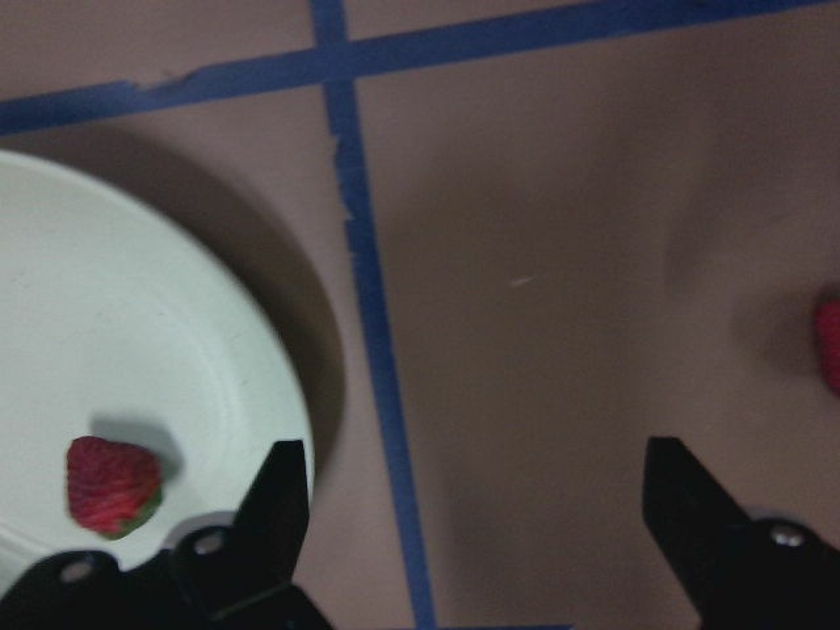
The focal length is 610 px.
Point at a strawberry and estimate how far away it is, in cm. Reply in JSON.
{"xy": [114, 495], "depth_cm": 21.5}
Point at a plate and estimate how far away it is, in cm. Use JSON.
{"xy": [135, 341], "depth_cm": 21.2}
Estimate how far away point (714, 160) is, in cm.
17.7
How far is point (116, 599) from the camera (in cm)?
9.4
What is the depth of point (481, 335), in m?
0.207
